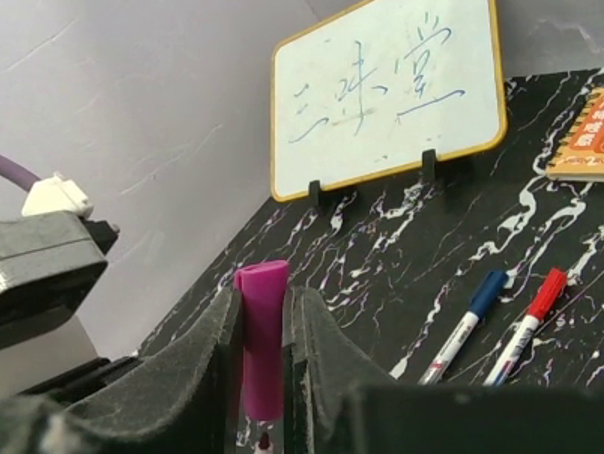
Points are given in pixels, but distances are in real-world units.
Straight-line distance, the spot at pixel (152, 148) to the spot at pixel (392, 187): 31 centimeters.
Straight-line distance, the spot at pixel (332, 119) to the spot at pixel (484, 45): 19 centimeters.
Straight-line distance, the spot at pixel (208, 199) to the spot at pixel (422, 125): 33 centimeters.
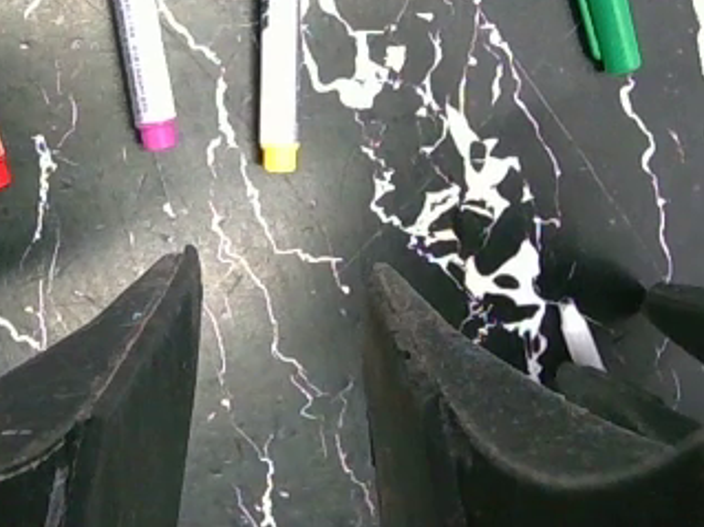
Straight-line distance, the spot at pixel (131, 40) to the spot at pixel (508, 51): 12 centimeters.
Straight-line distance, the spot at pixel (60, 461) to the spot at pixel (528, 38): 23 centimeters.
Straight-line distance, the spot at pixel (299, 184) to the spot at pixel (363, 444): 8 centimeters.
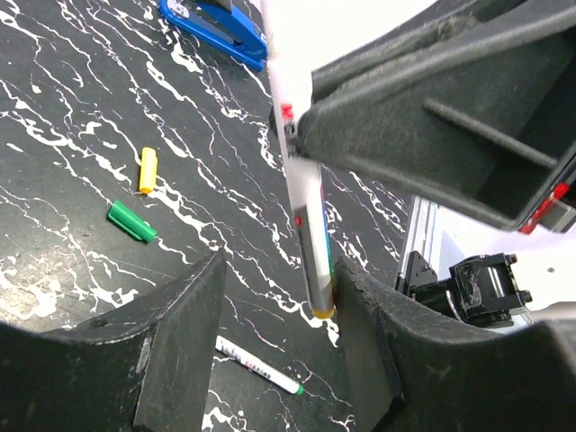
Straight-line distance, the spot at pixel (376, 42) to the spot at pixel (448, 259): 65 centimeters.
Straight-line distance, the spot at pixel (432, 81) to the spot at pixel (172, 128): 31 centimeters.
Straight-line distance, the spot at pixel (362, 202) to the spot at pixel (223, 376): 35 centimeters.
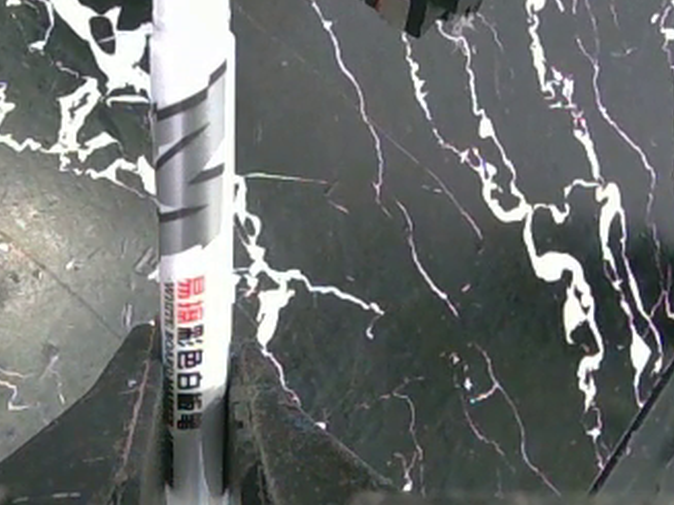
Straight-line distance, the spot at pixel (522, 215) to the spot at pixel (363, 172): 9 centimeters.
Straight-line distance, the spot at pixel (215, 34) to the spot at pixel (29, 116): 11 centimeters.
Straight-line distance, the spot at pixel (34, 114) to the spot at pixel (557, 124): 21 centimeters.
